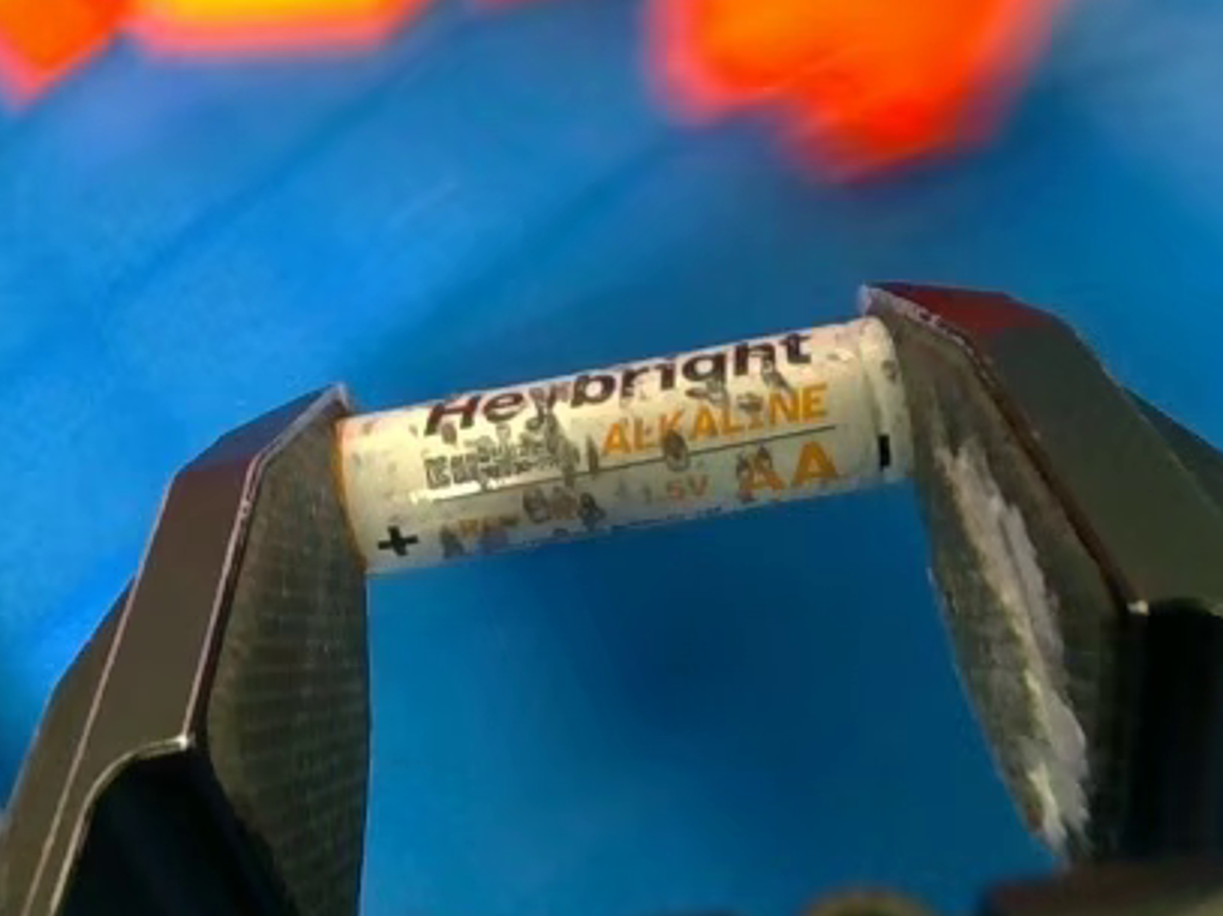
[INFO] the battery at 623,445 long side (mm): 45
[INFO] gripper opening for the battery at 623,445 (mm): 13
[INFO] viewer distance to the battery at 623,445 (mm): 96
